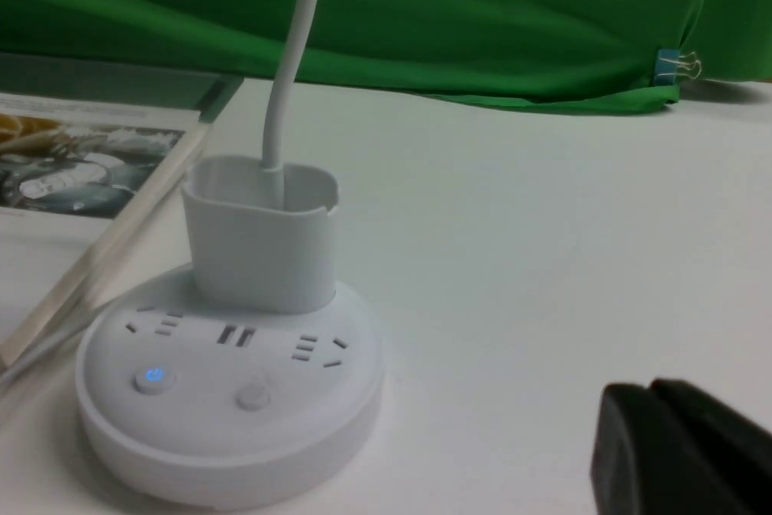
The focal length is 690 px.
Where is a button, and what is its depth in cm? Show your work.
Position in the image: (154, 380)
Edges: (134, 380), (175, 380)
Span in pixels = 175 - 134 = 41 px
True span ≈ 1.6 cm
Depth = focal length × true span / span in pixels = 690 × 1.6 / 41 = 26.9 cm
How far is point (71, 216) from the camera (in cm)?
36.1
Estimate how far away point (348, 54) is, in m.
0.639
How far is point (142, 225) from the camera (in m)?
0.418
